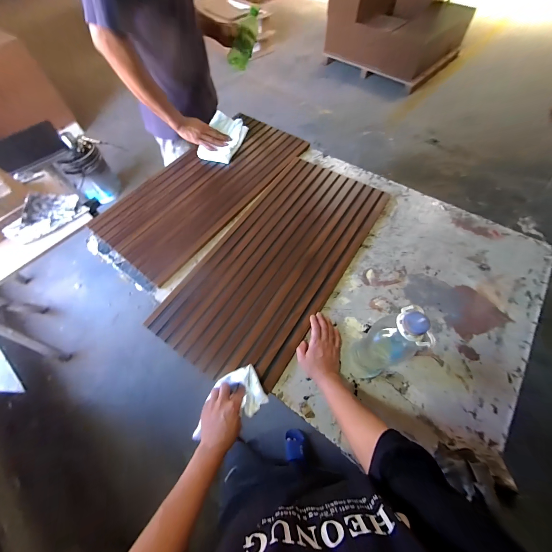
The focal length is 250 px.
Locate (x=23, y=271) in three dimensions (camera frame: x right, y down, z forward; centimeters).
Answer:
(-167.6, -3.1, 163.0)

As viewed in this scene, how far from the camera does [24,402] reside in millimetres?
1094

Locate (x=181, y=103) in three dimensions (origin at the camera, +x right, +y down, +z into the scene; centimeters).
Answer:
(-35.3, -64.9, 92.1)

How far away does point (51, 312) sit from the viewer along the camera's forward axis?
1.536 meters

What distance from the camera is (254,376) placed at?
55.1cm

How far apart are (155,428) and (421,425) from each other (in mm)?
1232

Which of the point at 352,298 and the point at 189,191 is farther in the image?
the point at 189,191

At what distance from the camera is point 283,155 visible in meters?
0.938

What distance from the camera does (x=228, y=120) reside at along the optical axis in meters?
0.970

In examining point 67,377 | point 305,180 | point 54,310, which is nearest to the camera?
point 305,180

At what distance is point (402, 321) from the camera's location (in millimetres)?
348

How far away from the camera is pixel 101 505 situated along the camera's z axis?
87.9cm

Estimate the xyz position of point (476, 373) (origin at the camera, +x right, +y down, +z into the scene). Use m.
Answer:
(0.479, 0.234, 0.587)

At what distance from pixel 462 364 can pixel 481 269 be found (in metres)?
0.302

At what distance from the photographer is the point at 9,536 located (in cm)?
74.8

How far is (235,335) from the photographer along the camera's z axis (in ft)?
2.076

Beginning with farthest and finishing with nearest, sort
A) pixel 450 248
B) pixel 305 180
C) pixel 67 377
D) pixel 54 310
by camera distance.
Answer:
pixel 54 310, pixel 67 377, pixel 305 180, pixel 450 248

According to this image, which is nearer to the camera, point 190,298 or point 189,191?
point 190,298

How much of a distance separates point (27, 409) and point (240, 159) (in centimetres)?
140.6

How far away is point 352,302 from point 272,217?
1.182 feet

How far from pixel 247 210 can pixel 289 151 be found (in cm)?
32.6

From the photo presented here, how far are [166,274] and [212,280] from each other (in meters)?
0.141

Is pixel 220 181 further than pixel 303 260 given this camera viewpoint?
Yes
